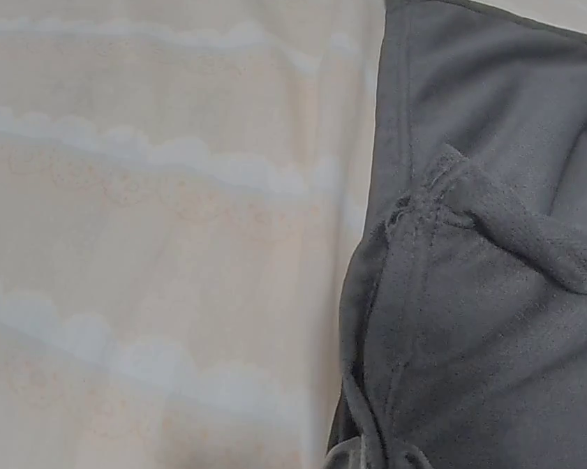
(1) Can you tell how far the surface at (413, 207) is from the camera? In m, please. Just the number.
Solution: 0.130
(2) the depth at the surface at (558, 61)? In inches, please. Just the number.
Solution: 7.0
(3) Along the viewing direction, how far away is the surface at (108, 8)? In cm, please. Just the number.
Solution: 20.2
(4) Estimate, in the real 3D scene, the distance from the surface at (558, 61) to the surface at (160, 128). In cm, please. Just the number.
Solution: 23.0
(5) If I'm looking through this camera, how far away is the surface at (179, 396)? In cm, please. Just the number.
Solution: 10.5
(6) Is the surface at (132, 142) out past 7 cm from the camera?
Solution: yes
